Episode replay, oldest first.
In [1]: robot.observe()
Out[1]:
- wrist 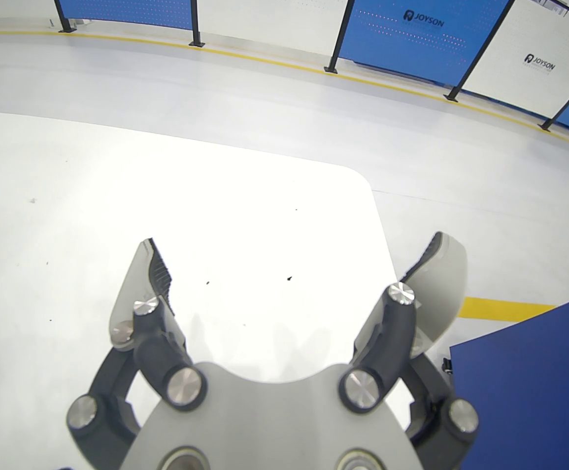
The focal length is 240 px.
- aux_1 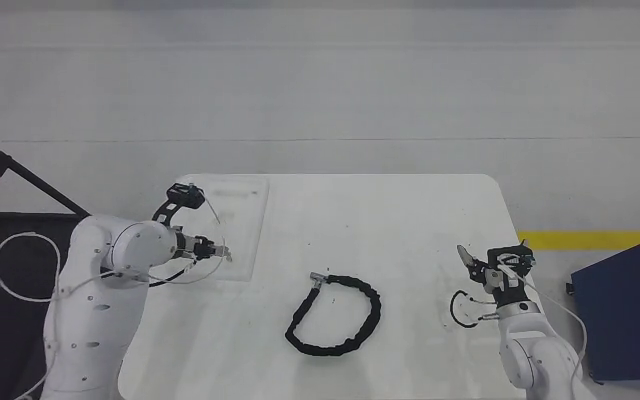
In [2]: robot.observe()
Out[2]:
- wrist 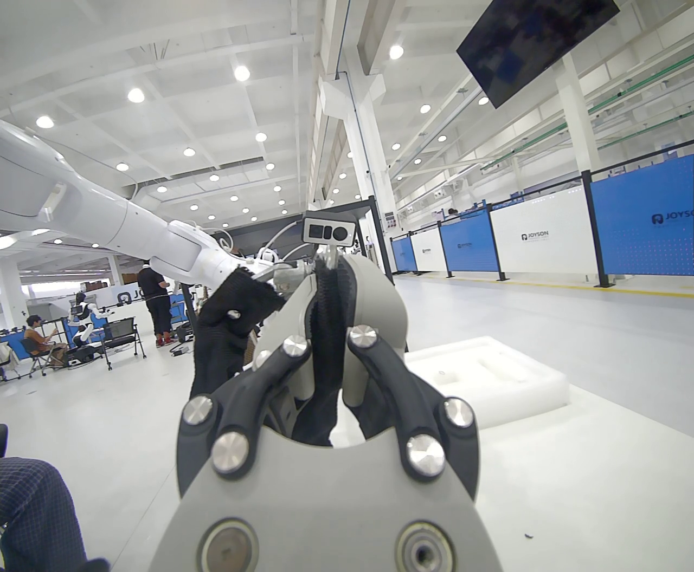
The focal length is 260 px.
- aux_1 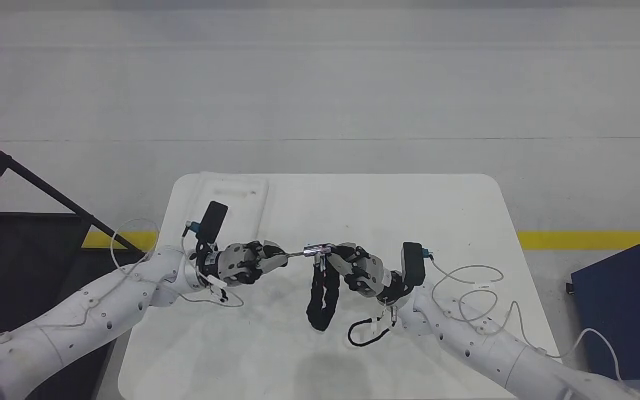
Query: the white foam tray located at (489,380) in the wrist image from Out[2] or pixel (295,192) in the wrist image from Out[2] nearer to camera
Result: the white foam tray located at (489,380) in the wrist image from Out[2]
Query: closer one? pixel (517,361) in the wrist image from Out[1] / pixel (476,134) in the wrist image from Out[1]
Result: pixel (517,361) in the wrist image from Out[1]
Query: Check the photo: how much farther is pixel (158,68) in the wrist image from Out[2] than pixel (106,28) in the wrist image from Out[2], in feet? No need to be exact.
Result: 2 ft
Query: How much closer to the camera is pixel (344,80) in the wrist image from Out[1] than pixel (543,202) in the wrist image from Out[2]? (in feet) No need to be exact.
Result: 2 ft
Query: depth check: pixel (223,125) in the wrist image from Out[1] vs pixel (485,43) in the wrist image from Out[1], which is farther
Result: pixel (485,43) in the wrist image from Out[1]
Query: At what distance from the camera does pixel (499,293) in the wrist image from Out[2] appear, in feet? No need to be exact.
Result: 11 ft
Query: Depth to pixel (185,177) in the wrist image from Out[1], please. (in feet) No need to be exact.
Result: 1 ft
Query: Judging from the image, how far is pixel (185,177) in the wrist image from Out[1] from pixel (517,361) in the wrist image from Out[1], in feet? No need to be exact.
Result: 3 ft
